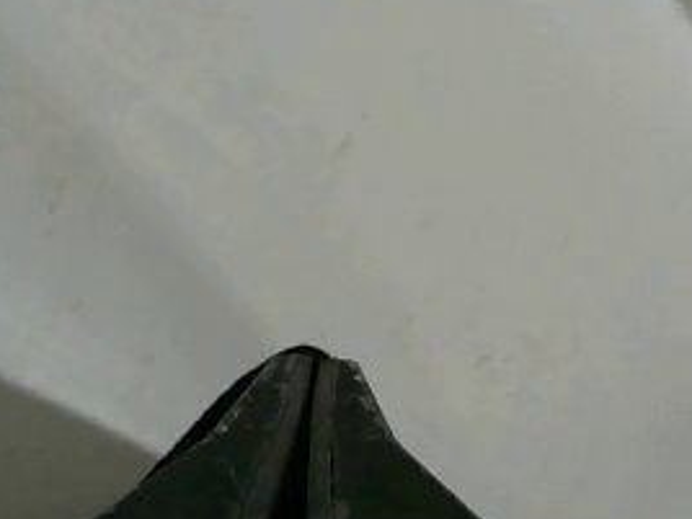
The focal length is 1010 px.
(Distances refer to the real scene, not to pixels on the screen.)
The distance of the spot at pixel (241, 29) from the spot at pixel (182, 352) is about three inches.
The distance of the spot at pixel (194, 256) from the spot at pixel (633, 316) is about eight inches.
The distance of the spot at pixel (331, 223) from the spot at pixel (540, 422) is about five inches.
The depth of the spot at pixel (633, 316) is sixteen inches.
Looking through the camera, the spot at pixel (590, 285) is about fifteen inches away.
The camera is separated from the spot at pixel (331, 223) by twelve inches.
